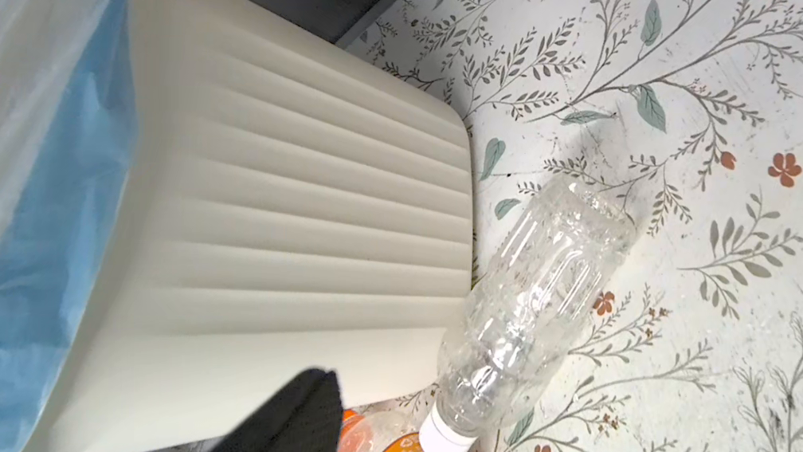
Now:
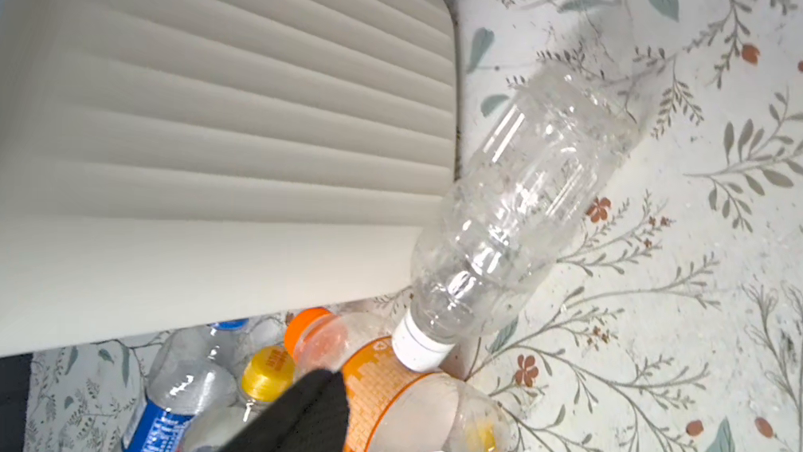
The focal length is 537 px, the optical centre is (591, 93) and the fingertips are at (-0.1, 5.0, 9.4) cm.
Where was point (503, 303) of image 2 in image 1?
[522, 395]
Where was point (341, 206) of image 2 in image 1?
[378, 312]
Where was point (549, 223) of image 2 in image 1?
[561, 318]
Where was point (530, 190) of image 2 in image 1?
[543, 289]
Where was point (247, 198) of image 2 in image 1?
[303, 310]
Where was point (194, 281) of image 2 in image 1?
[256, 385]
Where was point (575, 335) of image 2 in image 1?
[587, 423]
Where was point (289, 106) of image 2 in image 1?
[336, 226]
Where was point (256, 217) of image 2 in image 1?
[310, 326]
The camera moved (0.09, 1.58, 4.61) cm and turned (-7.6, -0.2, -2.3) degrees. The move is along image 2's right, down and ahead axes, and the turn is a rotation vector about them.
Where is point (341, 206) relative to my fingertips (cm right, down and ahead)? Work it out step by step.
Match in image 1: (378, 312)
Lens distortion: small
With the camera's turn undone = (378, 312) rotated by (7.6, 0.2, 2.3) degrees = (382, 224)
Shift in x = 382 - 341 = 41 px
Pixels from centre = 382 - 591 = -209 px
Depth = (focal length × move right - pixels from centre × move ahead) / shift = (537 × 0.09 - (-209) × 4.61) / 41 = (48.33 - (-963.49)) / 41 = 1011.82 / 41 = 24.7 cm
Right of the camera ≈ -11.4 cm
Down from the camera ≈ 4.8 cm
From the fingertips = (right, down, depth) - fingertips = (-11.4, 4.8, 24.7) - (-0.1, 5.0, 9.4) = (-11.3, -0.2, 15.3) cm
Would the fingertips close on that exact spot? no
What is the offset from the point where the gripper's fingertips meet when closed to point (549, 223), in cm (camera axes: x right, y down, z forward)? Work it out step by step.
Match in image 1: (561, 318)
Lens distortion: small, but non-square pixels can throw off triangulation
Estimated depth ≈ 28.7 cm
Right of the camera ≈ -2.2 cm
Down from the camera ≈ 6.5 cm
From the fingertips = (right, down, depth) - fingertips = (-2.2, 6.5, 28.7) - (-0.1, 5.0, 9.4) = (-2.1, 1.5, 19.3) cm
Would the fingertips close on that exact spot? no
